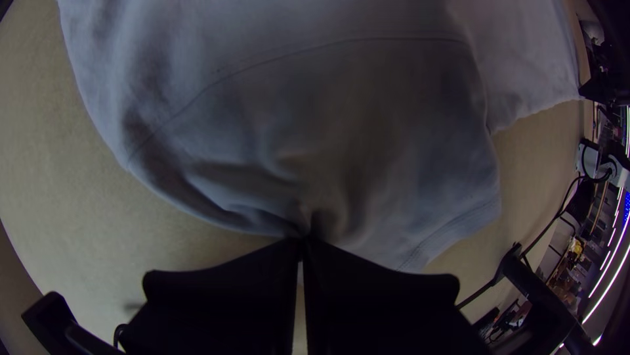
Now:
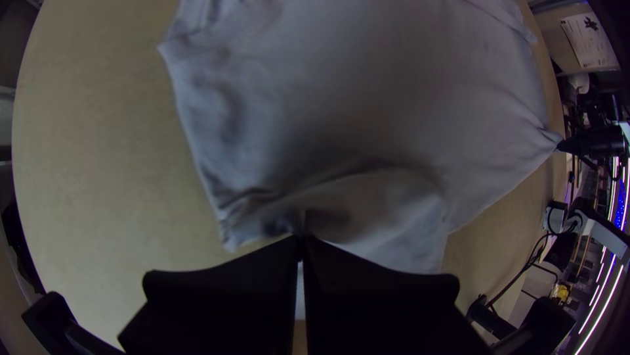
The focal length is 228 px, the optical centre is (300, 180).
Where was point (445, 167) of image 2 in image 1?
[462, 29]
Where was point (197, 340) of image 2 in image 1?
on the gripper
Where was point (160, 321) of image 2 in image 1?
on the gripper
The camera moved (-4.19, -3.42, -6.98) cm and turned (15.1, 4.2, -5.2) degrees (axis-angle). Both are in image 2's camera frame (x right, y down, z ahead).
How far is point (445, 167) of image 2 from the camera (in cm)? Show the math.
In image 1: (462, 29)
Lens distortion: too large to triangulate
Estimated depth ≈ 16.3 cm
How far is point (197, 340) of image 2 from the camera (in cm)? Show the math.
In image 1: it moves with the camera, so can't triangulate
Estimated depth ≈ 3.1 cm
